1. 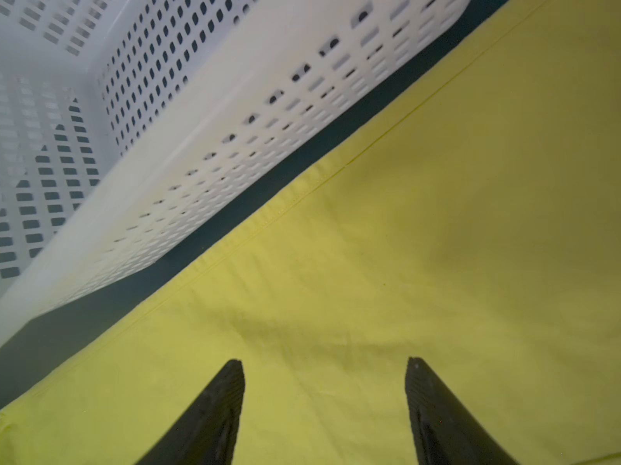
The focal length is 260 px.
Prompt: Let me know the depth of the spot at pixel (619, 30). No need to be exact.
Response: That's 10 centimeters.

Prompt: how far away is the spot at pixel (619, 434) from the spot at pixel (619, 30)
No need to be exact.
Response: Around 15 centimeters.

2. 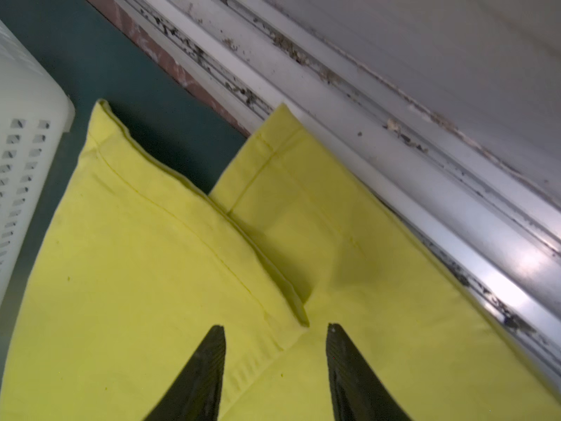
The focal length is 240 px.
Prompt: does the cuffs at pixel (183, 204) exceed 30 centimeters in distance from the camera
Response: No.

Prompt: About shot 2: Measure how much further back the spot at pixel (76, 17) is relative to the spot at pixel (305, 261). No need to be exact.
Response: Approximately 4 centimeters.

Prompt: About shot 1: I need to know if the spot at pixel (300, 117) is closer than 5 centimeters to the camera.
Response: No.

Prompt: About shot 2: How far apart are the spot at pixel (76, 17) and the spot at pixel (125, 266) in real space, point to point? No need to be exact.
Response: The distance is about 17 centimeters.

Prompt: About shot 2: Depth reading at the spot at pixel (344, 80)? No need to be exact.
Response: Looks like 11 centimeters.

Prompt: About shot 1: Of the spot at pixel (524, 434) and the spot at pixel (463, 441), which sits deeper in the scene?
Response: I think the spot at pixel (524, 434).

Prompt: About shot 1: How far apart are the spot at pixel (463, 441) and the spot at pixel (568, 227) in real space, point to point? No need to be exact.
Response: 9 centimeters

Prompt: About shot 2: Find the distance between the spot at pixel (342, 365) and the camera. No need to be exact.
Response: I'd say 8 centimeters.

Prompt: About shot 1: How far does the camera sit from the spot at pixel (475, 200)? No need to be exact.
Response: Somewhere near 12 centimeters.

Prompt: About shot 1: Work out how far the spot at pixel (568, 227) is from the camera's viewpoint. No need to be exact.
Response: Looks like 10 centimeters.

